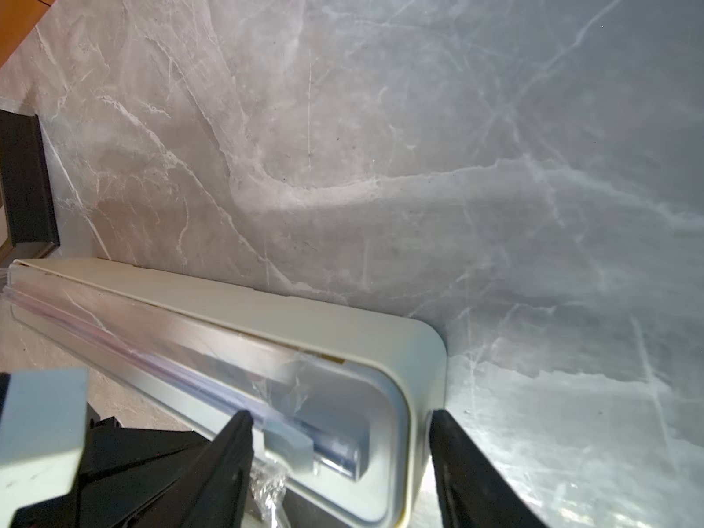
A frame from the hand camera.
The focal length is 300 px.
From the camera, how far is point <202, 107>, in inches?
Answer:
Close to 8.2 inches.
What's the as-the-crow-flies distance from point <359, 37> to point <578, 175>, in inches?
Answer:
About 4.7 inches.
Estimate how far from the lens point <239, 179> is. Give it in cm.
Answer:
Point <239, 179> sits about 19.7 centimetres away.
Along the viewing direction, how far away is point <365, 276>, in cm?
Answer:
Depth: 15.7 centimetres.
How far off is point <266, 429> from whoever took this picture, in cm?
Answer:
Roughly 9.8 centimetres.
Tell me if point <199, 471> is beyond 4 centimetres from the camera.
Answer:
Yep
